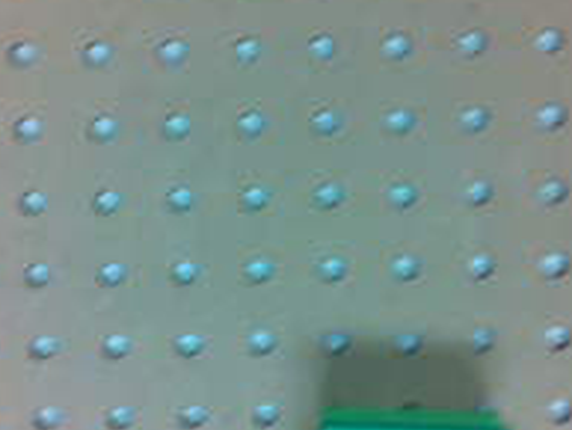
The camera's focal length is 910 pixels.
- distance from camera to the point at (x=440, y=48): 29.1 centimetres
- point-to-point distance the point at (x=262, y=188)–the point at (x=134, y=268): 4.9 centimetres
- the point at (x=54, y=131) distance from lens: 29.5 centimetres
